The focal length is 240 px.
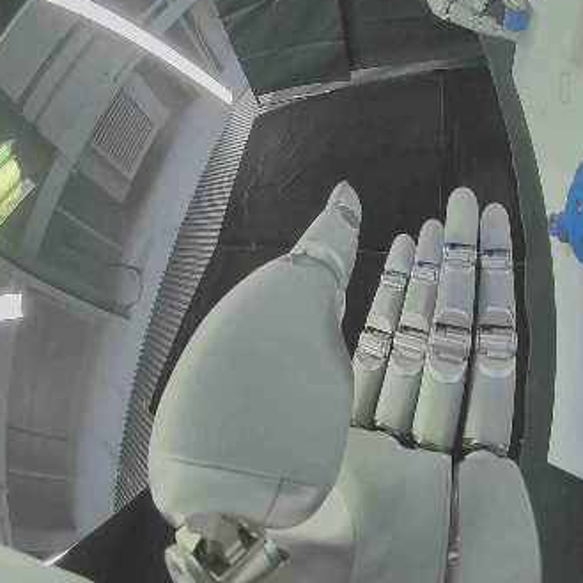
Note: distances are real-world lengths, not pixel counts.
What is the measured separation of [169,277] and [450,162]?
1679 millimetres

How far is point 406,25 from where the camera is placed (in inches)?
29.77

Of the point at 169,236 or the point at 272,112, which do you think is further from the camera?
the point at 169,236

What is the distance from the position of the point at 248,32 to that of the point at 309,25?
32.0cm

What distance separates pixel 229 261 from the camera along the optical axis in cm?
115.9

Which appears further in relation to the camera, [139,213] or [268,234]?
[139,213]

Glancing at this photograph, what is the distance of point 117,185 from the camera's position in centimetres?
168.6

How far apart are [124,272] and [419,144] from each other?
2.04 m

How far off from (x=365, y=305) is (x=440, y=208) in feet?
1.12

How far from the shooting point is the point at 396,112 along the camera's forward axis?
32.54 inches

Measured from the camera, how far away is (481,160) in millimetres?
581

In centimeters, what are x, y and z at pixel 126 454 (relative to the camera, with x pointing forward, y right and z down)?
(139.0, -120.9, 92.0)

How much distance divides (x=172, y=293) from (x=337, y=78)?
4.608 ft

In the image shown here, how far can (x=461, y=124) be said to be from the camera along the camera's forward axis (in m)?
0.65

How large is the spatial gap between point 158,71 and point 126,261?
140.9 centimetres

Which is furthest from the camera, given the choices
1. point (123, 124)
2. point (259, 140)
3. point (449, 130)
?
point (123, 124)

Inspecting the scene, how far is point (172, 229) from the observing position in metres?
1.78

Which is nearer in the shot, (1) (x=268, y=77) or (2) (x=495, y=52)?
(2) (x=495, y=52)

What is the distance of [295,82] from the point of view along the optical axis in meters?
1.15

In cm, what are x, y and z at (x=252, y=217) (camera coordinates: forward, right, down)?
(114.5, -19.1, -28.6)

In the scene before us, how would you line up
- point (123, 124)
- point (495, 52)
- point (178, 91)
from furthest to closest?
point (178, 91) > point (123, 124) > point (495, 52)

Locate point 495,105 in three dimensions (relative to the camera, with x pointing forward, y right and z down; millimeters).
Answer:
(584, 737, -565)

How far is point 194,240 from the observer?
1.51 m
